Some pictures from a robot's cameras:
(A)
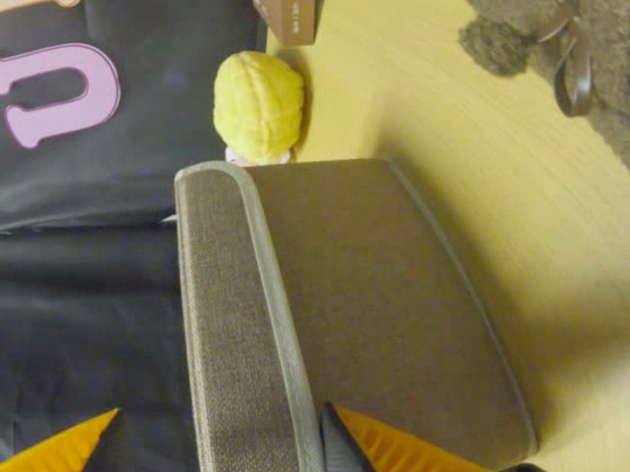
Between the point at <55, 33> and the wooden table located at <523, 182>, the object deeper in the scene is the point at <55, 33>.
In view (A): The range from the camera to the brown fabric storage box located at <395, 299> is 202 mm.
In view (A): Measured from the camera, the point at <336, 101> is 403 mm away.
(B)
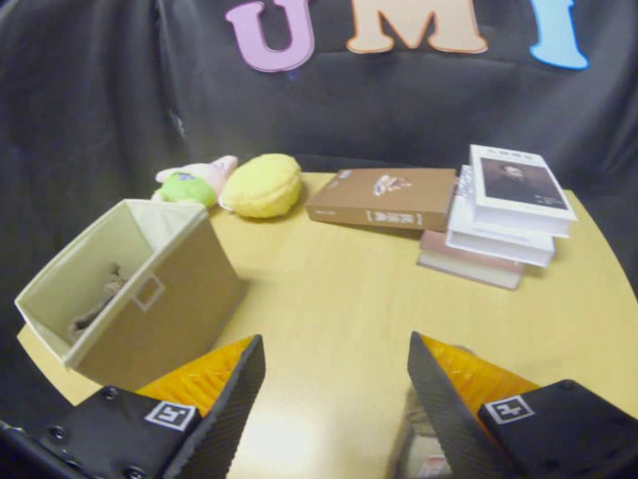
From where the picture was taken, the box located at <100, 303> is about 370 mm away.
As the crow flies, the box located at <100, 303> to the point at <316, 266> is 375 mm.
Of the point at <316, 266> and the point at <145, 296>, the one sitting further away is the point at <316, 266>.
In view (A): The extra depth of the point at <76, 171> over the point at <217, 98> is 367 mm.
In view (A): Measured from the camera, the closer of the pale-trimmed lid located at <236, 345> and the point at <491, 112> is the pale-trimmed lid located at <236, 345>.
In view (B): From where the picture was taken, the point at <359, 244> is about 500 mm away.
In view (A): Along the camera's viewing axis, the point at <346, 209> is 244 mm out.
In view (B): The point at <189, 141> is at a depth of 1002 mm.
